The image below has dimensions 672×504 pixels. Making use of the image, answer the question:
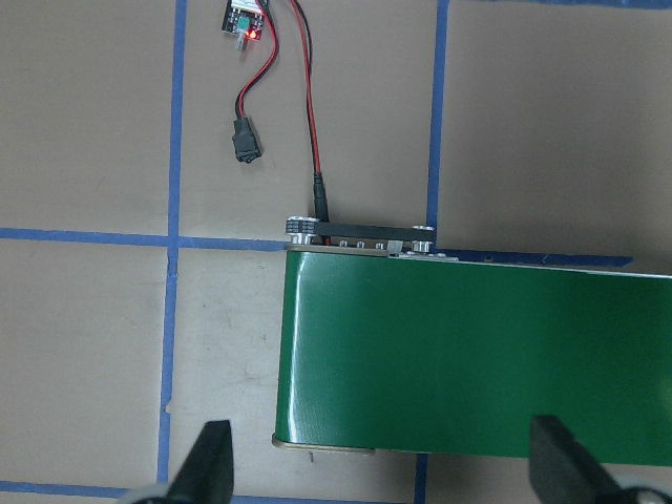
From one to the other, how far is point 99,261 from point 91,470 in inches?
7.75

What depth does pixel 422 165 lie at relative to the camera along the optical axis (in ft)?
1.473

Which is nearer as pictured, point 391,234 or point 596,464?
point 596,464

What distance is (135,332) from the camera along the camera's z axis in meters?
0.454

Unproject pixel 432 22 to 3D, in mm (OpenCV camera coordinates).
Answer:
(86, -212, 447)

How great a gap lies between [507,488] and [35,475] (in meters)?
0.444

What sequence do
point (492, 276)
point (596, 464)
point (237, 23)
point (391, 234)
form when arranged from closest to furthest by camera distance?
point (596, 464) → point (492, 276) → point (391, 234) → point (237, 23)

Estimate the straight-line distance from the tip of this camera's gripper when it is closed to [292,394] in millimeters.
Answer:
231

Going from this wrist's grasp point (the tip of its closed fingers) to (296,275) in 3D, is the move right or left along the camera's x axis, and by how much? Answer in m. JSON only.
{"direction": "left", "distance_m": 0.045}

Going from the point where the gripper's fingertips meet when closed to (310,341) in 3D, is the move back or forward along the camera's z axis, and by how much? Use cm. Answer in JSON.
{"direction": "forward", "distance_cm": 21.9}

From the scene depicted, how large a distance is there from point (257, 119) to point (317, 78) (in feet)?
0.219

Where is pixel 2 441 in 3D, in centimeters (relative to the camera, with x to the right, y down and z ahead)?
(-31.7, 17.7, 45.7)

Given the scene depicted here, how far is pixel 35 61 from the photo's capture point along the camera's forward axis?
0.450m

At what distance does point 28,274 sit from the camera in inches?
17.87

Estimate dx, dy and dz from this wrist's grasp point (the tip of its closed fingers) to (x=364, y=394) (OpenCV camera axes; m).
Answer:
(0.008, 0.052, 0.219)

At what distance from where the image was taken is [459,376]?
0.379m

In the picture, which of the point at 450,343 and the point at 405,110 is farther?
the point at 405,110

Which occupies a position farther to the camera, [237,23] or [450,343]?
[237,23]

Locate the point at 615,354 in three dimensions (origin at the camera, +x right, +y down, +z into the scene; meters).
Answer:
(0.215, 0.078, 0.378)

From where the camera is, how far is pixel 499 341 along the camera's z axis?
0.378 meters

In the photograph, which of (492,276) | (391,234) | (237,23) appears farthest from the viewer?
(237,23)

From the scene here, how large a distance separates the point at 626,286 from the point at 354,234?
215 mm

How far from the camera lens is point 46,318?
0.454m

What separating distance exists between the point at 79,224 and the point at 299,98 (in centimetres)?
23.6

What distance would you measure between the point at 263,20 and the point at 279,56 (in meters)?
0.035

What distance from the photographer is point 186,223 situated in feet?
1.482

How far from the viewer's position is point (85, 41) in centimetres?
45.0
